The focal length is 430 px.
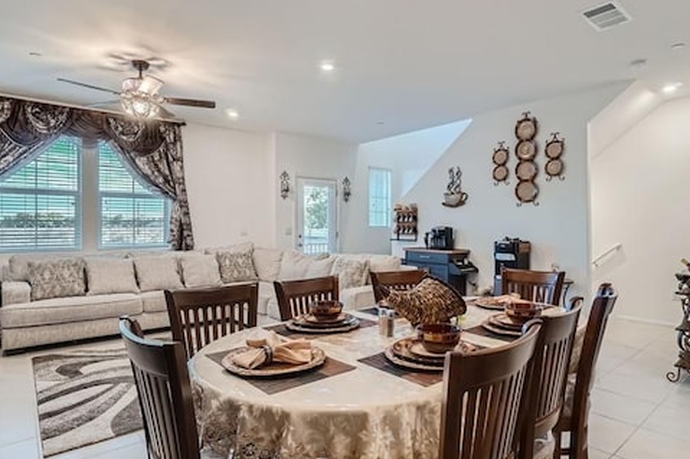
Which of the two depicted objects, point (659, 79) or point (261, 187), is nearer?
point (659, 79)

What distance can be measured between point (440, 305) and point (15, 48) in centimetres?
427

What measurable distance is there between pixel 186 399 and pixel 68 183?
18.4 feet

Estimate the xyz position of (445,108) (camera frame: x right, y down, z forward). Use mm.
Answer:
(1364, -1623, 5659)

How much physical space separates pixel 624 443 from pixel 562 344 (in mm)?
1512

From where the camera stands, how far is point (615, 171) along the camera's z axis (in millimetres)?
5560

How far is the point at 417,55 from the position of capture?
385cm

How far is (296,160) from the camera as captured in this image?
292 inches

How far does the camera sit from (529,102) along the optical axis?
5.29 m

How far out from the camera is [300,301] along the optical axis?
2.53 meters

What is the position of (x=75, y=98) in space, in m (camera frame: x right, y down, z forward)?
(-3.20, -1.57, 5.34)

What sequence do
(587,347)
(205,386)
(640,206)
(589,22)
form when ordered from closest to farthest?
1. (205,386)
2. (587,347)
3. (589,22)
4. (640,206)

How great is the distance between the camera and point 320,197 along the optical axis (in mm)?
7803

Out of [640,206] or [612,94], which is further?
[640,206]

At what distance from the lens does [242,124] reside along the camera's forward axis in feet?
22.1

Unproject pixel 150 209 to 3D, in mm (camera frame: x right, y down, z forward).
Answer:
(-2775, -294, 6364)

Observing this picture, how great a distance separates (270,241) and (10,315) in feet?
11.7

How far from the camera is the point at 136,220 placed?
6.23 meters

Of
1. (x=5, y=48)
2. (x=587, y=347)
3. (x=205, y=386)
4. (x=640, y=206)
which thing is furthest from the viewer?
(x=640, y=206)

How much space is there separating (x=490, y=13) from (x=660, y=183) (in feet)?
12.3

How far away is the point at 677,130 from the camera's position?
197 inches

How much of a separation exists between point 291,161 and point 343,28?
4157mm

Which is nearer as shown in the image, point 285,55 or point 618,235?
point 285,55
